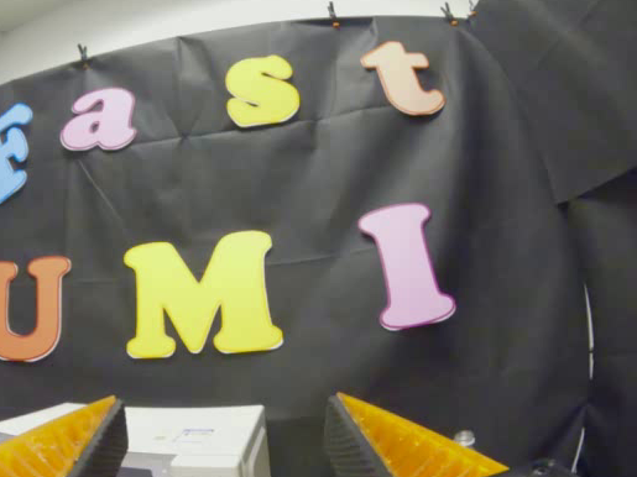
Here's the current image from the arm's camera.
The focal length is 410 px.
How far from the camera would you say the surface at <63, 100> is?
944 millimeters

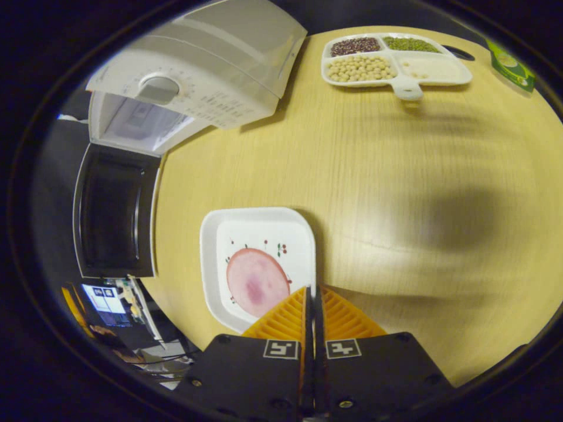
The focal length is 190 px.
How far from the camera would you say the surface at <311, 245> is?
137 millimeters

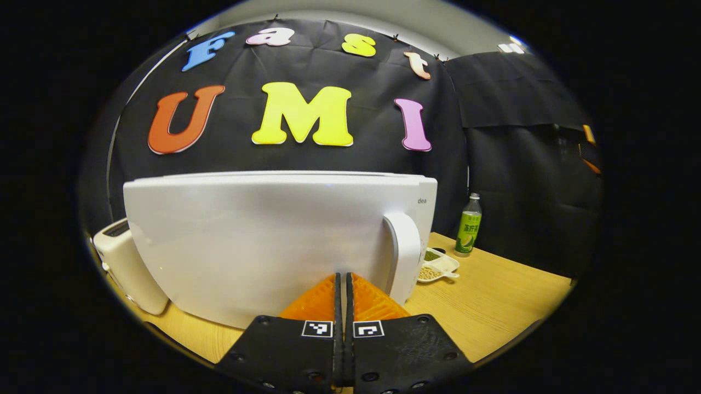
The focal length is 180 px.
How far from the camera would you say the surface at <279, 154> is?
513 millimeters

